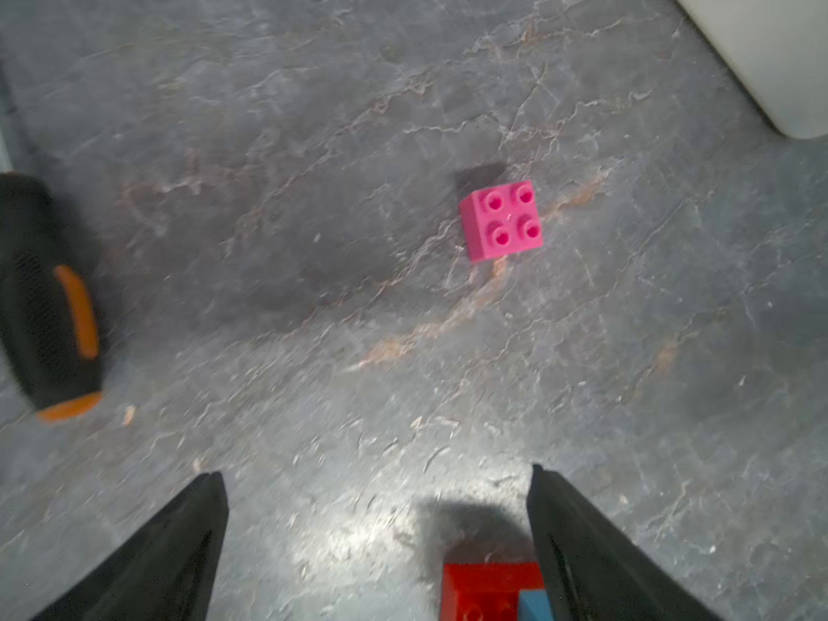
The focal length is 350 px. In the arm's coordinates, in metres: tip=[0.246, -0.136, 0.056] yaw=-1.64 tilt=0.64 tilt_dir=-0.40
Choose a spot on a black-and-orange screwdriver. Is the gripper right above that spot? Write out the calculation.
Black-and-orange screwdriver: pixel (42, 291)
Going straight down, the gripper lands at: (344, 452)
Error right in the picture ≈ -0.100 m
Error up in the picture ≈ 0.056 m
Picture right, in the arm's axes = (cos(yaw), sin(yaw)) = (cos(-1.64), sin(-1.64)) = (-0.069, -0.998)
Picture up, in the arm's axes = (-sin(yaw), cos(yaw)) = (0.998, -0.069)
Move = error right × picture right + error up × picture up = -0.100 × (-0.069, -0.998) + 0.056 × (0.998, -0.069) = (0.063, 0.096) m
Goal = tip + move = (0.246, -0.136) + (0.063, 0.096) = (0.309, -0.040) m
Length of the move = √(0.063² + 0.096²) = 0.115 m
Lined up (within 0.02 m)? 0.115 ≥ 0.02, so no
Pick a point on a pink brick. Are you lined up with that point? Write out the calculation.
Pink brick: pixel (501, 221)
Going straight down, the gripper lands at: (344, 452)
Error right in the picture ≈ 0.065 m
Error up in the picture ≈ 0.090 m
Picture right, in the arm's axes = (cos(yaw), sin(yaw)) = (cos(-1.64), sin(-1.64)) = (-0.069, -0.998)
Picture up, in the arm's axes = (-sin(yaw), cos(yaw)) = (0.998, -0.069)
Move = error right × picture right + error up × picture up = 0.065 × (-0.069, -0.998) + 0.090 × (0.998, -0.069) = (0.085, -0.071) m
Goal = tip + move = (0.246, -0.136) + (0.085, -0.071) = (0.331, -0.207) m
Length of the move = √(0.085² + (-0.071)²) = 0.111 m
Lined up (within 0.02 m)? 0.111 ≥ 0.02, so no
